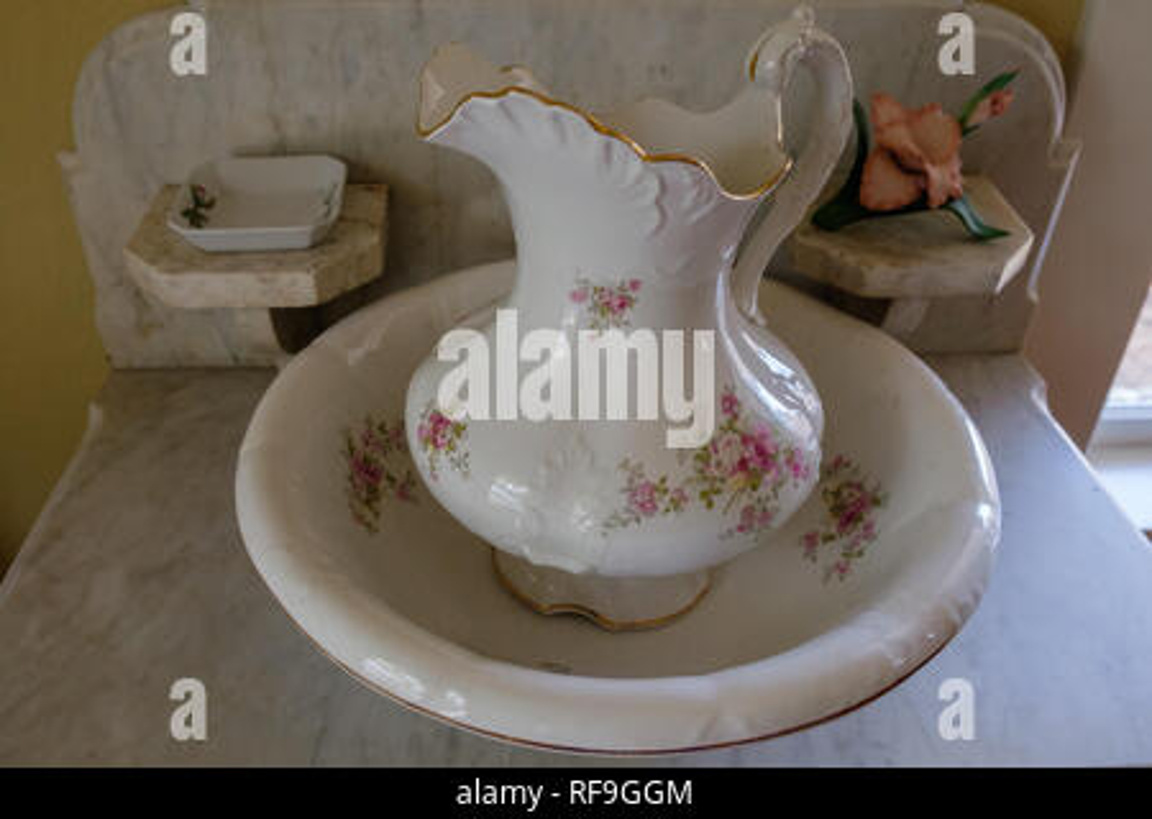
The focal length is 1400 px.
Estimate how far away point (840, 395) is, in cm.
88.2
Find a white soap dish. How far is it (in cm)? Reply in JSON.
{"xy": [259, 203], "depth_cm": 89.8}
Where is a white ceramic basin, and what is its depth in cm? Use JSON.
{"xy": [574, 669], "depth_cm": 78.8}
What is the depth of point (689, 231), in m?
0.67
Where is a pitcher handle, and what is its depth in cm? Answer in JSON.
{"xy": [815, 152], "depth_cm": 71.2}
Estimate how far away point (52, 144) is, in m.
0.92
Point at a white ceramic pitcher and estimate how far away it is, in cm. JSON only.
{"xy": [628, 275], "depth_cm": 68.8}
